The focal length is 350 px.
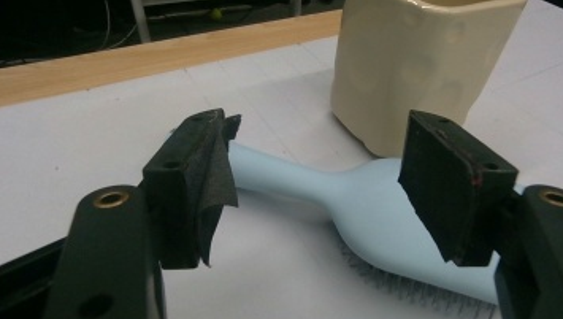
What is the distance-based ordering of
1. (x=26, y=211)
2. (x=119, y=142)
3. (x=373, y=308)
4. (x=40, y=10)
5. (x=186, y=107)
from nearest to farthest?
(x=373, y=308)
(x=26, y=211)
(x=119, y=142)
(x=186, y=107)
(x=40, y=10)

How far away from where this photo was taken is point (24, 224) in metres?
0.194

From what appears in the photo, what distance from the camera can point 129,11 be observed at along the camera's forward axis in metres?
1.440

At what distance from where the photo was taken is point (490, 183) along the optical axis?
75mm

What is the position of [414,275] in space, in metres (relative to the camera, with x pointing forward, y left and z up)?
(0.151, -0.060, -0.052)

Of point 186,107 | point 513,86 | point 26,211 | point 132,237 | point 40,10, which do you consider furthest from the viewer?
point 40,10

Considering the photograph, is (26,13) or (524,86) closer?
(524,86)

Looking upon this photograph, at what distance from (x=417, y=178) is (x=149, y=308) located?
7.9 centimetres

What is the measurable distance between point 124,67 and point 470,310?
35.0 centimetres

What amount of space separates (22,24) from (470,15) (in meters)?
1.621

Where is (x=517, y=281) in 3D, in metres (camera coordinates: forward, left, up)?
(0.069, -0.049, -0.025)

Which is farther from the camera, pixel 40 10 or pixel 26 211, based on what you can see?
pixel 40 10

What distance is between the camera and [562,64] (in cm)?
35.8

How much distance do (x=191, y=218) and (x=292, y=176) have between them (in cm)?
11.0

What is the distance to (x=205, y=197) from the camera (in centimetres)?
8.9

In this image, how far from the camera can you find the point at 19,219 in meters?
0.196

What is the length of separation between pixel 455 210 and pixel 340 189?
0.313 feet

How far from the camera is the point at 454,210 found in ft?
0.273

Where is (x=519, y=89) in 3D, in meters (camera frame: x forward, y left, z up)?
(0.317, -0.228, 0.067)

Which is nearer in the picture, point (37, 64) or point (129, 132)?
point (129, 132)

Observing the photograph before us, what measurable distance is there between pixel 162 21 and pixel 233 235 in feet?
6.290

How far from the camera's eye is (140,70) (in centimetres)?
34.4

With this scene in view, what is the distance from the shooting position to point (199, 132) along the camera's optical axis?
0.316ft
